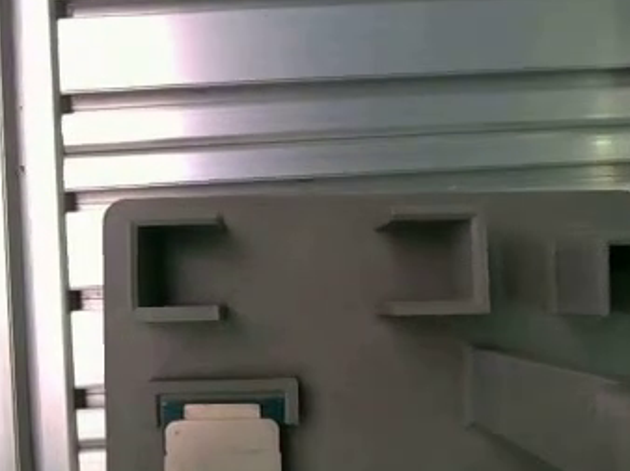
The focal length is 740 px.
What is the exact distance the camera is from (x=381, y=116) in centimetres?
30.7

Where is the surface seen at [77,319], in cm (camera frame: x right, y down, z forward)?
(-9.5, 3.4, 29.0)

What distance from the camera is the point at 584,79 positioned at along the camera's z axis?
0.32 m

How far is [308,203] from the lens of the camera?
295 millimetres

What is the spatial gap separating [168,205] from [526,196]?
144 mm

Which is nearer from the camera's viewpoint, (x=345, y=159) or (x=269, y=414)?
(x=269, y=414)

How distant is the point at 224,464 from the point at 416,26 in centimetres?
19.0

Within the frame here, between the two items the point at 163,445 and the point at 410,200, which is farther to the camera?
the point at 410,200

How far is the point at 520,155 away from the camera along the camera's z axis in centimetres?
31.1

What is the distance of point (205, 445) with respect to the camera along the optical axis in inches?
10.61

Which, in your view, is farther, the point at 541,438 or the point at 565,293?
the point at 565,293

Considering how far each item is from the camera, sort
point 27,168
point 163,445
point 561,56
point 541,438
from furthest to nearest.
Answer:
point 561,56, point 27,168, point 163,445, point 541,438

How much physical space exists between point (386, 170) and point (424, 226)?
0.114ft

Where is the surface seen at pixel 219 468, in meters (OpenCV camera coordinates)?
(-0.036, 0.087, 0.269)

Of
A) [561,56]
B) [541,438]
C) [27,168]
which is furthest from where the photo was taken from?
[561,56]

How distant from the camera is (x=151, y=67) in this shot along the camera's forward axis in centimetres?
30.0

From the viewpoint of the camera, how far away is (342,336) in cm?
29.2

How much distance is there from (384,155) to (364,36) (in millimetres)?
50

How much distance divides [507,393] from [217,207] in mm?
129

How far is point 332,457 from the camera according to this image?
11.39 inches

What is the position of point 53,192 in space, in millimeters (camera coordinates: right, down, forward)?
(-106, -17, 293)

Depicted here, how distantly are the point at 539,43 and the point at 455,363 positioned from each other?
0.447 ft

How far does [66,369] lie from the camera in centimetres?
28.9
